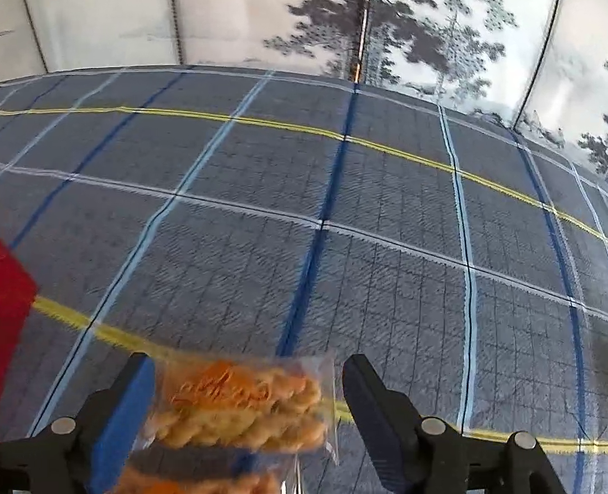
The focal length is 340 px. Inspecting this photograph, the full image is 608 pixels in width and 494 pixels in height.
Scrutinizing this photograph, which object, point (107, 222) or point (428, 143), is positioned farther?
point (428, 143)

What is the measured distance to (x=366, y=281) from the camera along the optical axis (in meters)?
0.20

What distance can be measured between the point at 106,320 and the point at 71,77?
0.43m

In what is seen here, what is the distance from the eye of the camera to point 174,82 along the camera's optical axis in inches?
13.56

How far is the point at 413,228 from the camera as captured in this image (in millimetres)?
227

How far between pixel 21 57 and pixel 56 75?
772 mm

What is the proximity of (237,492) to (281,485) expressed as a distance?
0.062 ft

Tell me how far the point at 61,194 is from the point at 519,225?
37.6 centimetres

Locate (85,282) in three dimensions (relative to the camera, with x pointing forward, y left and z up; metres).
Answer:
(0.172, 0.129, -0.020)

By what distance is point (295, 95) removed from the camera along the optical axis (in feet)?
1.10

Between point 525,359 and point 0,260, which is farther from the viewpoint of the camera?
point 525,359

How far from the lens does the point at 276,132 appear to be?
0.28 metres

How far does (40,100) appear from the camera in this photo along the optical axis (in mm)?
329

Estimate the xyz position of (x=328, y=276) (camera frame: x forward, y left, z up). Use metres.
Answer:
(0.195, -0.014, -0.017)

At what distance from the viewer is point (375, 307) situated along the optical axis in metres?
0.18

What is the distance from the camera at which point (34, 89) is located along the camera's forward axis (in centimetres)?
35.6

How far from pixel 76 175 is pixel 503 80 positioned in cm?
95.9

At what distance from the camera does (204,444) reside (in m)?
0.13

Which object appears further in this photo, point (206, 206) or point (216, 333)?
point (206, 206)

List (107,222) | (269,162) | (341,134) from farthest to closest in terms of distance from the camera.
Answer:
(341,134)
(269,162)
(107,222)

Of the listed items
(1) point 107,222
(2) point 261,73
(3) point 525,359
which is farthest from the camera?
(2) point 261,73

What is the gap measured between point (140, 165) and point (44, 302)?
133 millimetres

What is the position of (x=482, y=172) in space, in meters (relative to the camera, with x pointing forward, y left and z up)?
(0.288, -0.172, 0.071)
